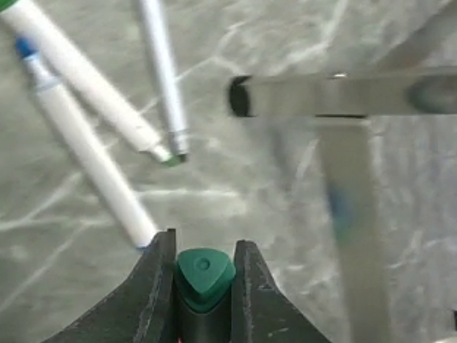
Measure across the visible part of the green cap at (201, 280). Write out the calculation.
Physical span ≈ 1.1 cm
Edge pixels: (176, 280), (232, 280)
Apparent span = 232 - 176 = 56 px
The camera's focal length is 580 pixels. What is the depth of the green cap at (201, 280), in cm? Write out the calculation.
Depth = focal length * physical span / apparent span = 580 * 1.1 / 56 = 11.4 cm
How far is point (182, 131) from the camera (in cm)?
28.0
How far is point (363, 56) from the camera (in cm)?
43.7
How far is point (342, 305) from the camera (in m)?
0.437
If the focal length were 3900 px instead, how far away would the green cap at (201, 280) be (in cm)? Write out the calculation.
Depth = focal length * physical span / apparent span = 3900 * 1.1 / 56 = 76.6 cm
